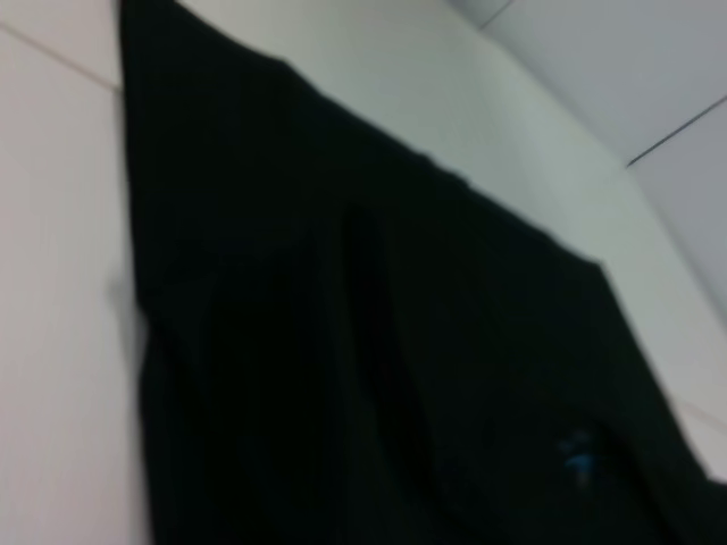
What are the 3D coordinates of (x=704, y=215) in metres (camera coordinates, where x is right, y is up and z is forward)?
(0.528, 0.093, 1.059)

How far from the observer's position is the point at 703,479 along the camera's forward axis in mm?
547

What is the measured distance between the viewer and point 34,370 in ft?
0.676

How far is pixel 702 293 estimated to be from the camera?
1.016 m

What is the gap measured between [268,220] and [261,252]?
24 mm

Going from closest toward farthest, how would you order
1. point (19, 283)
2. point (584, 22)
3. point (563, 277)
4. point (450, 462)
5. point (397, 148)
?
1. point (19, 283)
2. point (450, 462)
3. point (397, 148)
4. point (563, 277)
5. point (584, 22)

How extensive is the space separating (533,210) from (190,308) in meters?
0.468

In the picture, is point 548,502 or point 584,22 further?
point 584,22

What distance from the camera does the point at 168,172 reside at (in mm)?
297

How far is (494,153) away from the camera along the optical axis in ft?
2.199

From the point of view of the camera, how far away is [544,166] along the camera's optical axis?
0.781 meters

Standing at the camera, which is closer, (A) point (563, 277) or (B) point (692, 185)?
(A) point (563, 277)

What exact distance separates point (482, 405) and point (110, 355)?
0.701 feet

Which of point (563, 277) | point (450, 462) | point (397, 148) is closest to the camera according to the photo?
point (450, 462)

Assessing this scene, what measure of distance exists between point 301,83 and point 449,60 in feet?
1.155

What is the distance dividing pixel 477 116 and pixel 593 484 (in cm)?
40.5

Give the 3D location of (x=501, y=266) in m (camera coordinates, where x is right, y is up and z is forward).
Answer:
(0.108, 0.008, 0.513)

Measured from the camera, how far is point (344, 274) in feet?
1.140

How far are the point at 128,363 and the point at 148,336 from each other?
0.014 metres

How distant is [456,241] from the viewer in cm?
48.0

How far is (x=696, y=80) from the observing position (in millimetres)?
1051

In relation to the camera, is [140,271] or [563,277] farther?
[563,277]

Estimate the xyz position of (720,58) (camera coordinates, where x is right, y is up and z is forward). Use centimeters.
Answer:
(53.6, 32.1, 102.6)
